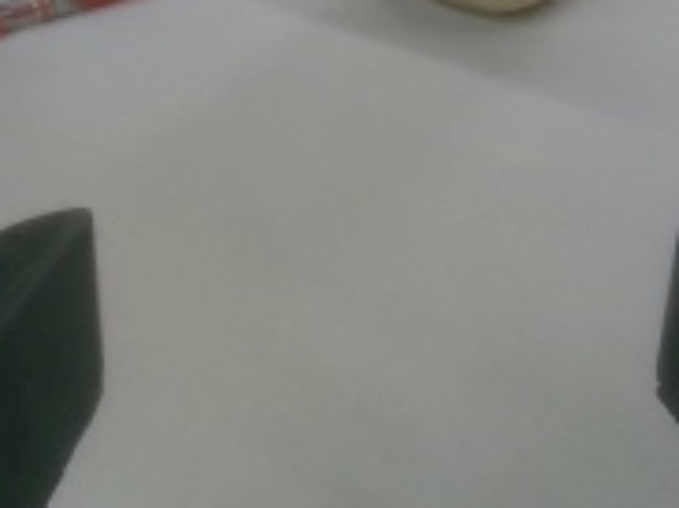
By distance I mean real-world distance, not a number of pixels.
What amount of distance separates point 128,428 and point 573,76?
0.192m

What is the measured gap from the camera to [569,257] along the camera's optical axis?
22.6cm

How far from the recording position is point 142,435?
0.197 metres

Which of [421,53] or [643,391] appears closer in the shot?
[643,391]

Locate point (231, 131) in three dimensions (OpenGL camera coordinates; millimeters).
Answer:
(-38, 43, -279)

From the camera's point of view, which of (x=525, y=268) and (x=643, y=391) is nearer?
(x=643, y=391)

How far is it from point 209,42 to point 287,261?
0.425 feet

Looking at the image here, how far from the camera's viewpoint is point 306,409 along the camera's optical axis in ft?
0.653

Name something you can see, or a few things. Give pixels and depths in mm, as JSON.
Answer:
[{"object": "pen", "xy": [24, 12], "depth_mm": 341}]

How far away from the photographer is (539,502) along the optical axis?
0.586 ft

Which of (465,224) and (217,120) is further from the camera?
(217,120)

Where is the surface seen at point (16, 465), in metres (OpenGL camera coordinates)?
(-0.029, -0.019, -0.073)

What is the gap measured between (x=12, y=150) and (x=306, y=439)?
0.530 ft

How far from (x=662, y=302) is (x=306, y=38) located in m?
0.174

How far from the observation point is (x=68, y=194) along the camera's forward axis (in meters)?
0.262

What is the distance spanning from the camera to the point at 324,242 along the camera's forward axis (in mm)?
237

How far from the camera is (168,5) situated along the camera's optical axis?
34.5 cm

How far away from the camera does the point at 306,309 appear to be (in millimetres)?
221
